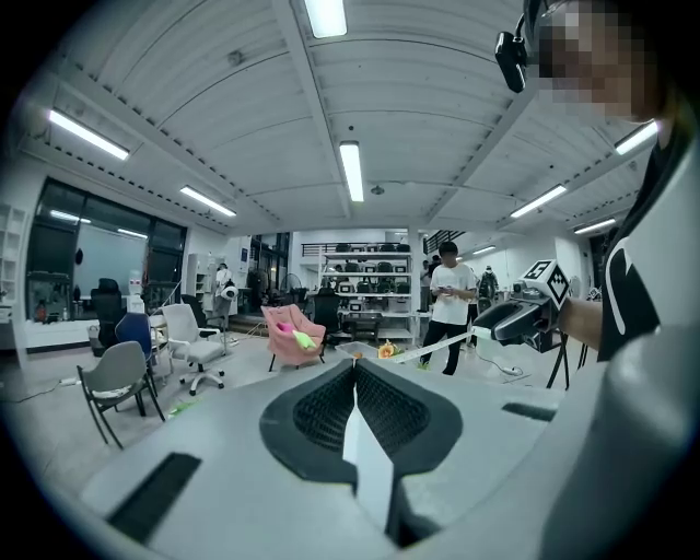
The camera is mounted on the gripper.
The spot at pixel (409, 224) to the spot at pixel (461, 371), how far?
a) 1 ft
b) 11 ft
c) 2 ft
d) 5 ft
b) 11 ft
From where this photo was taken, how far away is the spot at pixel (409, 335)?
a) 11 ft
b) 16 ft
a) 11 ft
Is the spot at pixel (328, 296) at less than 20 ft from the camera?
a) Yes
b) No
a) Yes
